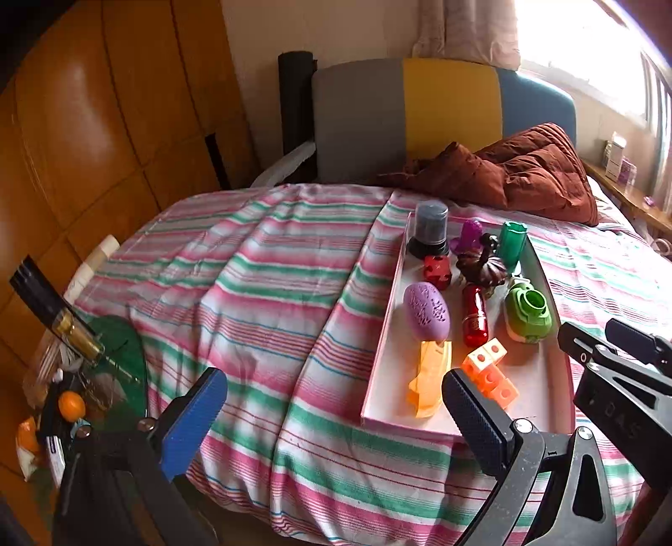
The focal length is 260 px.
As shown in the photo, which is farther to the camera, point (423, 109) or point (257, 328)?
point (423, 109)

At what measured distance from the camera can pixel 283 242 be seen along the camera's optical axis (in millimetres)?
410

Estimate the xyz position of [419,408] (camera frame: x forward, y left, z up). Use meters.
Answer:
(0.175, -0.065, -0.086)

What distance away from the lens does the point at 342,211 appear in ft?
1.473

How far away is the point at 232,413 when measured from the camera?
214mm

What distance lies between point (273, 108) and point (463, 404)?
1.520 meters

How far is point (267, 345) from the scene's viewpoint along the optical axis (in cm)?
27.2

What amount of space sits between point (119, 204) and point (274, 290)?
2.578 ft

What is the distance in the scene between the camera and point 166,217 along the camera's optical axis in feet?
2.081

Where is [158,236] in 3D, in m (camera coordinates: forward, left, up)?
(0.551, 0.459, 0.150)

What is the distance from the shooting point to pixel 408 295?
0.256 m

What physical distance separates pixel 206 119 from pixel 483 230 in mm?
1247

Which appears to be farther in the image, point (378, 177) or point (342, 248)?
point (378, 177)

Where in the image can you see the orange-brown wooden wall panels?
(92, 125)

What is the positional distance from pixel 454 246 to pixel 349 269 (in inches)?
6.07

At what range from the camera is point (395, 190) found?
478 millimetres

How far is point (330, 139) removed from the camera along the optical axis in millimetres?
931

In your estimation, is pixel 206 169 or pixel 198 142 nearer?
pixel 198 142
